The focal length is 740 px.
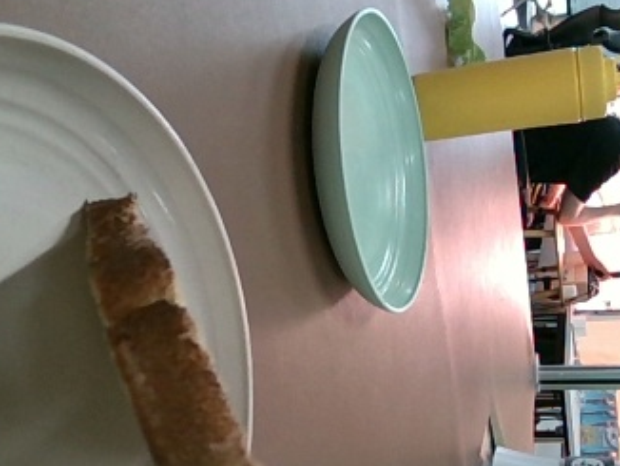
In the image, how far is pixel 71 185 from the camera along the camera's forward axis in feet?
0.744

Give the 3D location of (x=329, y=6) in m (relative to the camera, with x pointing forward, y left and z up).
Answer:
(0.498, -0.014, 0.150)

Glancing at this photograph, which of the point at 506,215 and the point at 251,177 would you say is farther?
the point at 506,215

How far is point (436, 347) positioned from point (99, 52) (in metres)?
0.515

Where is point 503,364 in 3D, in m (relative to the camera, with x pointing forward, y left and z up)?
(1.111, -0.295, -0.201)

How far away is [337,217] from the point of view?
427 mm

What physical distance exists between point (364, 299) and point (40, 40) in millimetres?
348

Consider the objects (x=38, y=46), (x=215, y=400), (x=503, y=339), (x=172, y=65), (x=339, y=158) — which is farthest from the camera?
(x=503, y=339)

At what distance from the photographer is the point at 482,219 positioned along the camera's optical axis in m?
1.039

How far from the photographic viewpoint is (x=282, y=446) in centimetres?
37.0

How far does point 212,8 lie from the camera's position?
344 millimetres

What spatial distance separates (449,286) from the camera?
0.788 m

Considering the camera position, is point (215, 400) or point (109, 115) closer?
point (215, 400)

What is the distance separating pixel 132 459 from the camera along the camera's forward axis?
0.238m

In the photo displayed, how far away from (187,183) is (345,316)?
0.231 meters

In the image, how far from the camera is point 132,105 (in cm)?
23.5

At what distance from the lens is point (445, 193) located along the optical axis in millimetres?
804

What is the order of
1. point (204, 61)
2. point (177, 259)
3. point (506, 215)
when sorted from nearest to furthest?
point (177, 259)
point (204, 61)
point (506, 215)

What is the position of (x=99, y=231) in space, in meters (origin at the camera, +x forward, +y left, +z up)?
(0.196, 0.055, 0.000)

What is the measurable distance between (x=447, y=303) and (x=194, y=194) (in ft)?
1.780

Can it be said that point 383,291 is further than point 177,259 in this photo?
Yes

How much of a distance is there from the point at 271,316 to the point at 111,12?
16.5 centimetres

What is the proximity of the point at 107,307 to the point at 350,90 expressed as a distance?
367 mm
